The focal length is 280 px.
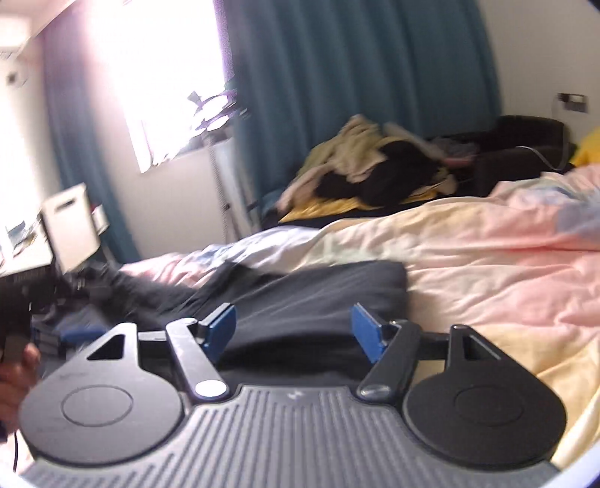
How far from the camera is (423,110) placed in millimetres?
1345

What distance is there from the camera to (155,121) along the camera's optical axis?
1.565 m

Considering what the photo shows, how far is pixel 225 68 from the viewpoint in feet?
4.149

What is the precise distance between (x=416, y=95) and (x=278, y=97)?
0.771 metres

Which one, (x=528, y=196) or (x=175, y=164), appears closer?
(x=528, y=196)

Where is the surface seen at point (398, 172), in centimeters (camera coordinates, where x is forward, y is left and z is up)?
(102.4, -40.9, 27.7)

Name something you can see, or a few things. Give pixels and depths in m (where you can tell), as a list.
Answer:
- white chair (71, 222): 0.982 m
- garment steamer stand (221, 113): 1.124 m
- pastel bedsheet (469, 263): 0.354 m
- trousers (308, 300)

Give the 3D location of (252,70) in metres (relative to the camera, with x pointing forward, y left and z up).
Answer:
(1.277, 0.221, 0.916)

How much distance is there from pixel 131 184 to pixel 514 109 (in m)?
2.542

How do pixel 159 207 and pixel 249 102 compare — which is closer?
pixel 249 102

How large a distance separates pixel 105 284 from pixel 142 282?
80 mm

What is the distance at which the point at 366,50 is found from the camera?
48.04 inches

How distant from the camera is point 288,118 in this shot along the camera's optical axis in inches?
55.60

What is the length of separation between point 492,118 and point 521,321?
1746 millimetres

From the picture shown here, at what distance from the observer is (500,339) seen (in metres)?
0.221

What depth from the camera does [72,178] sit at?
57.79 inches

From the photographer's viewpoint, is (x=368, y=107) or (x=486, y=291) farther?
(x=368, y=107)

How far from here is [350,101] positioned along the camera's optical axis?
53.25 inches
